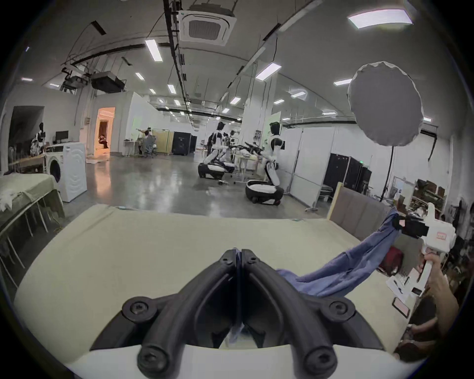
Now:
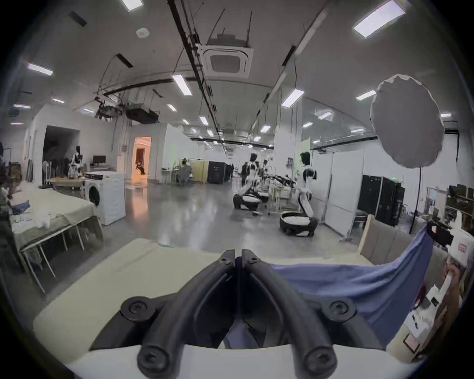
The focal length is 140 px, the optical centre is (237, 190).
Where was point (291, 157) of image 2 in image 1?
[259, 129]
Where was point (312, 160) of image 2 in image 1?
[281, 132]
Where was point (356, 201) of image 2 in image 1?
[323, 176]
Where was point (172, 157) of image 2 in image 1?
[136, 128]
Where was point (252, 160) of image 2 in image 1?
[219, 128]
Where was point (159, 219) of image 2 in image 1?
[121, 191]
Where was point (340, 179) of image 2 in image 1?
[307, 153]
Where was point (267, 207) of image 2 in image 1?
[233, 177]
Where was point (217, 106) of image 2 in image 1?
[187, 76]
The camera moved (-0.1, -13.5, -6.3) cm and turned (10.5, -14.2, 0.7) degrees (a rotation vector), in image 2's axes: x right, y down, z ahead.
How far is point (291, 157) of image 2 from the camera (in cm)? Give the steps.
Same point in image 1: (259, 129)
Lens distortion: small
Corrected for the turn = (259, 129) rotated by (-10.5, 14.2, -0.7) degrees = (294, 154)
Shift in x = 294 − 291 = 3 px, too small to triangulate
Depth by eye ≈ 556.0 cm
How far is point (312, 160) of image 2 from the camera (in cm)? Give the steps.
Same point in image 1: (281, 132)
Lens distortion: too large to triangulate
Depth by eye ≈ 382.6 cm
